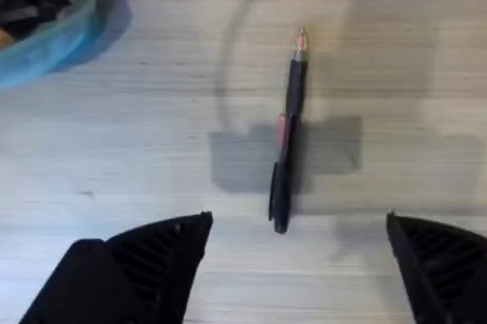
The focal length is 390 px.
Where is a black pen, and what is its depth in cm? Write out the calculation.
Position in the image: (291, 119)
Opposite edges: (276, 231), (301, 30)
Span in pixels = sqrt((301 - 276)^2 + (231 - 30)^2) = 203 px
Real span: about 14.4 cm
Depth = focal length * real span / span in pixels = 390 * 14.4 / 203 = 27.7 cm
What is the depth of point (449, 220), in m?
0.298
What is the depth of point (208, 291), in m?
0.334
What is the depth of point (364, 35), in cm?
25.0
